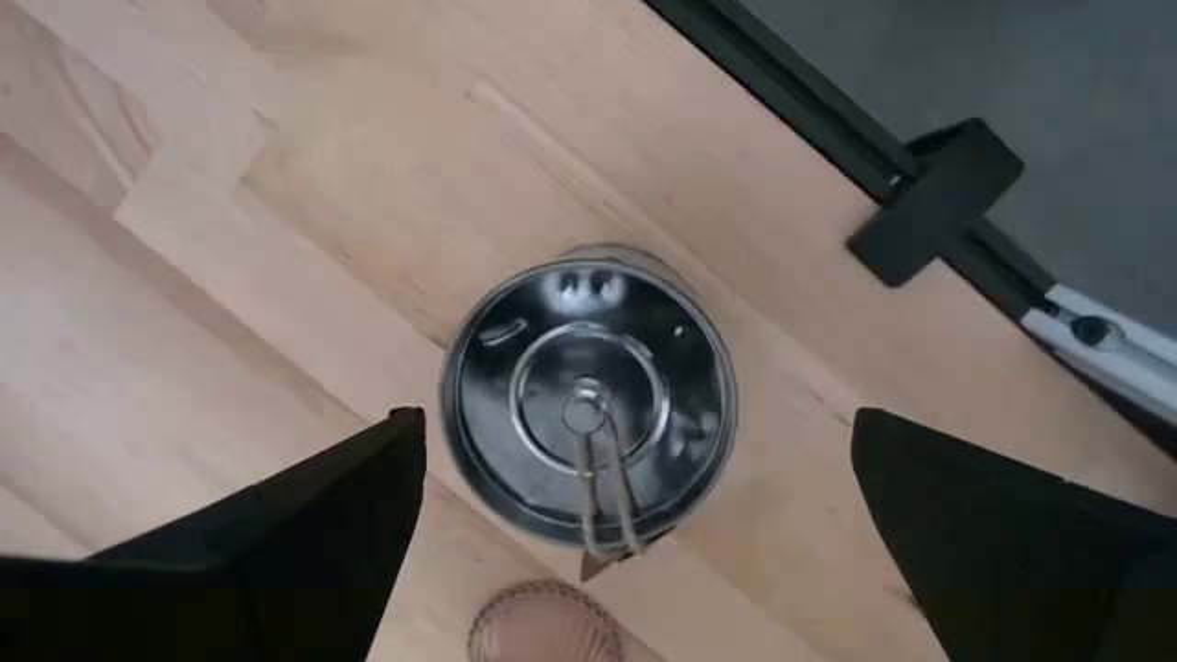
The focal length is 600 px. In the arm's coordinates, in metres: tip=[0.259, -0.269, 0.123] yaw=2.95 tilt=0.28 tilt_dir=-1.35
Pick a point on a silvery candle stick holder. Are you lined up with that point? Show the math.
Silvery candle stick holder: at (589, 423)
Spot straight below the gripper: (652, 394)
Error right in the picture ≈ -0.016 m
Error up in the picture ≈ -0.007 m
Picture right, in the arm's axes = (cos(yaw), sin(yaw)) = (cos(2.95), sin(2.95)) = (-0.982, 0.190)
Picture up, in the arm's axes = (-sin(yaw), cos(yaw)) = (-0.190, -0.982)
Move = error right × picture right + error up × picture up = -0.016 × (-0.982, 0.190) + (-0.007) × (-0.190, -0.982) = (0.017, 0.004) m
Target = tip + move = (0.259, -0.269) + (0.017, 0.004) = (0.276, -0.265) m
Distance to move = √(0.017² + 0.004²) = 0.017 m
Lined up (within 0.02 m)? 0.017 < 0.02, so yes
